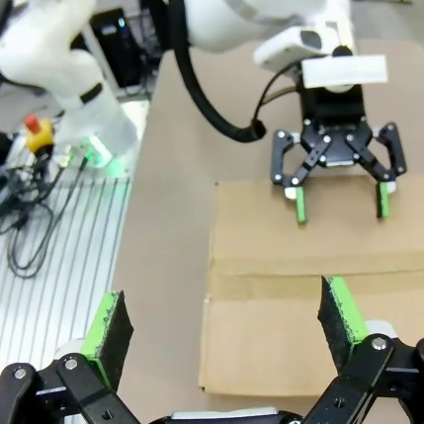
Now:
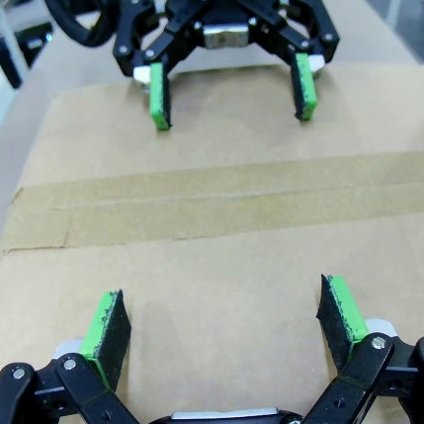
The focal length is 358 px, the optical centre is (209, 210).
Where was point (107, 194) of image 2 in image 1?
[268, 268]
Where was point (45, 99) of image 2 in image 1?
[173, 143]
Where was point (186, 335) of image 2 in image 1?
[312, 344]
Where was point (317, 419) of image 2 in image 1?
on the gripper
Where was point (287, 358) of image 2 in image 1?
hidden
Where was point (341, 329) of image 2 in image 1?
on the gripper
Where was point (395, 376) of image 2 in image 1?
on the gripper
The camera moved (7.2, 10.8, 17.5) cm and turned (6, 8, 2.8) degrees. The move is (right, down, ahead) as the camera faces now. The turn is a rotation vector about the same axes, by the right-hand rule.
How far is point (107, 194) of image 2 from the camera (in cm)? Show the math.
In image 1: (268, 268)
Lens distortion: small
Corrected for the turn = (268, 268) rotated by (-6, -8, -2.8) degrees = (222, 304)
Parallax in x = 222 − 107 = 115 px
Pixels from centre = 222 − 209 = 13 px
Depth = (focal length × move right − pixels from centre × move ahead) ÷ parallax = (358 × 7.2 − 13 × 17.5) ÷ 115 = (2577.6 − 227.5) ÷ 115 = 2350.1 ÷ 115 = 20.4 cm
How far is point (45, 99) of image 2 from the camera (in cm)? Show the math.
In image 1: (173, 143)
Lens distortion: too large to triangulate
Depth by eye ≈ 45.2 cm
